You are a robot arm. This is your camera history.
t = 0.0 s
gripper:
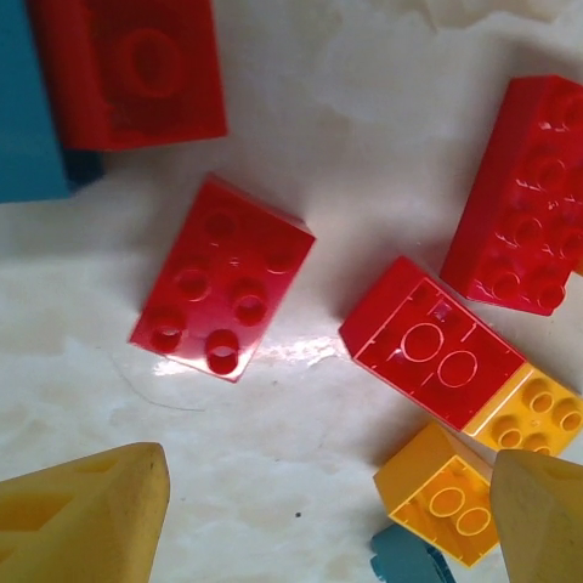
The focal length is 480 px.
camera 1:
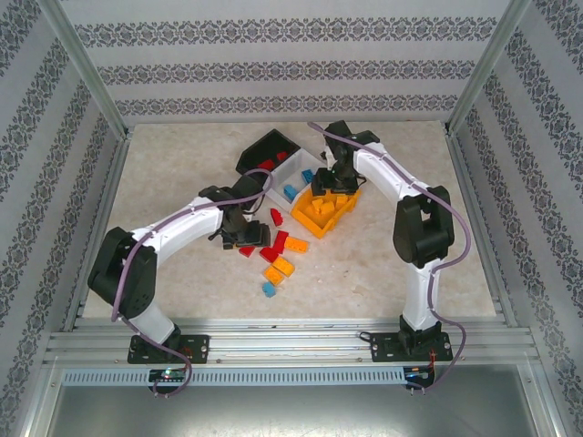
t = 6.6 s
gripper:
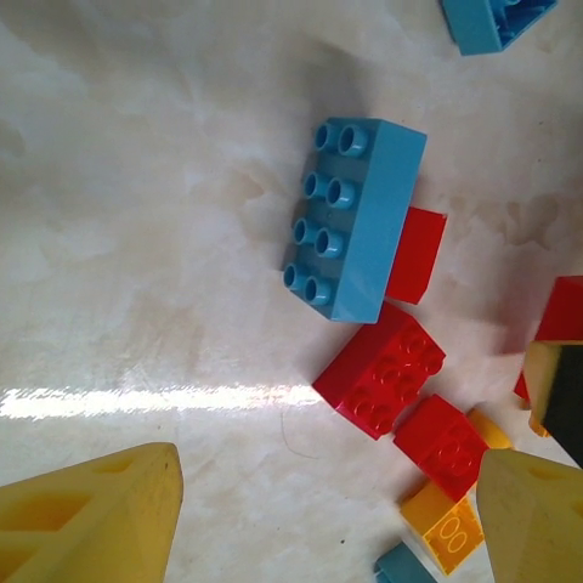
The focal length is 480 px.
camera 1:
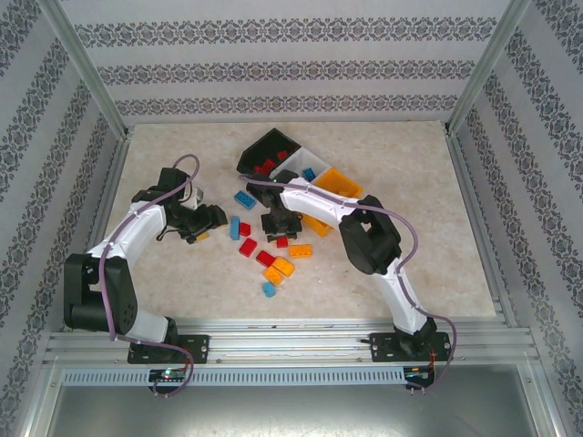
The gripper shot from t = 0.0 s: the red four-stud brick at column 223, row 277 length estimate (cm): 4.7
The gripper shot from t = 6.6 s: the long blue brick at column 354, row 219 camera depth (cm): 14.7
